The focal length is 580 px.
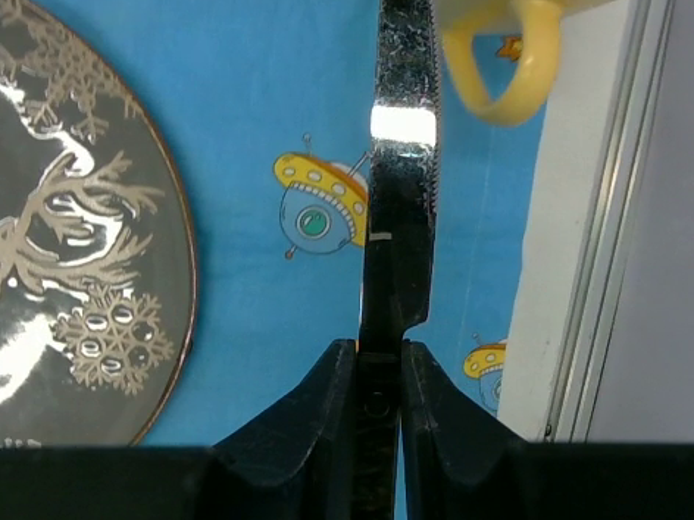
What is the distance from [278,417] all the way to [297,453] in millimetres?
16

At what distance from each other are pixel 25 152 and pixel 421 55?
153 millimetres

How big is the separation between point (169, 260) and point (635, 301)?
0.28m

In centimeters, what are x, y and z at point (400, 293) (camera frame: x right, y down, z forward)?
(1.2, 0.7, 12.7)

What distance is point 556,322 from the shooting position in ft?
0.99

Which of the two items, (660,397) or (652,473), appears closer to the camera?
(652,473)

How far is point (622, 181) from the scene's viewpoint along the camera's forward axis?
321mm

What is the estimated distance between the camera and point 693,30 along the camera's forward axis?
0.33m

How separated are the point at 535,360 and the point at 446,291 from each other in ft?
0.23

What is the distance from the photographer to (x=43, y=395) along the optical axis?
0.23 meters

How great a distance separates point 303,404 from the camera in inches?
3.76

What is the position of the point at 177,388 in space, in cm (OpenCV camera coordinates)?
(-7.0, 5.4, 24.4)

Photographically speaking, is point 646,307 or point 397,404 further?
point 646,307

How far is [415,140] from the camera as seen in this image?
0.12 meters

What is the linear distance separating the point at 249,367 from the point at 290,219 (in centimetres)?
6.7

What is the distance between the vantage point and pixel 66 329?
22.4cm

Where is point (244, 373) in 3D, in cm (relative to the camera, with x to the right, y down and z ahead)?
(-4.4, 4.9, 25.2)

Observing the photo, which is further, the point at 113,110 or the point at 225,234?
the point at 225,234

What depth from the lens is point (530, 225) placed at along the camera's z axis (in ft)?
0.94

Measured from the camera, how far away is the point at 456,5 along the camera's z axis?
20.5cm

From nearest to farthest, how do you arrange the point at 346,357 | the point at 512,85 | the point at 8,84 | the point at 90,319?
the point at 346,357, the point at 512,85, the point at 8,84, the point at 90,319

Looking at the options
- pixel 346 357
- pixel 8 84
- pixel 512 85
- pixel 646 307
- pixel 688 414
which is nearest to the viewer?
pixel 346 357

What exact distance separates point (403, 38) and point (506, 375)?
0.693 feet
